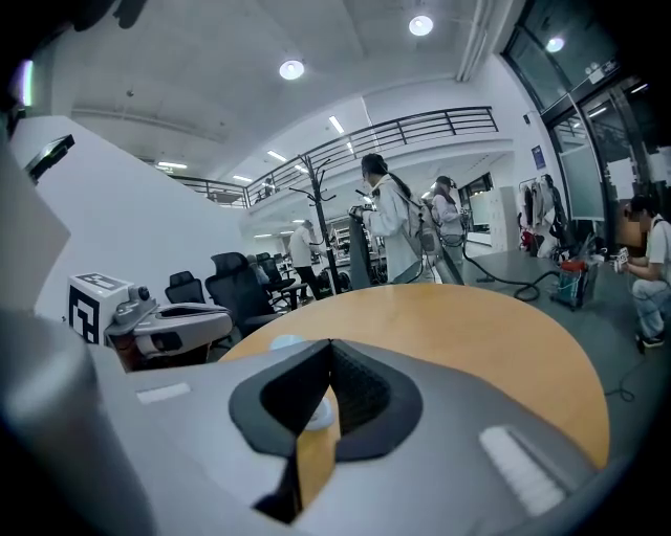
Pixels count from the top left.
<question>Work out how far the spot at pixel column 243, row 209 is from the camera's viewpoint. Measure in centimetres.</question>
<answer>450.4 cm or so.</answer>
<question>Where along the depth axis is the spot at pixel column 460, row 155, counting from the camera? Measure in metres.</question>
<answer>About 2.294 m from the camera.</answer>
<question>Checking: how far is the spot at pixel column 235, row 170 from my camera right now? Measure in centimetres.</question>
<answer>473.4 cm or so.</answer>
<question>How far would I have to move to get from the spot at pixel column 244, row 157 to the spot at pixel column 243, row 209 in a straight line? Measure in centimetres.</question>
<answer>Just about 188.6 cm.</answer>
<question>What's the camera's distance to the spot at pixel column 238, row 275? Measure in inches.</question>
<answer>The camera is 42.6 in from the spot at pixel column 238, row 275.</answer>
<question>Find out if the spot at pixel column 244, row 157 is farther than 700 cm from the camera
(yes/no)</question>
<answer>no</answer>
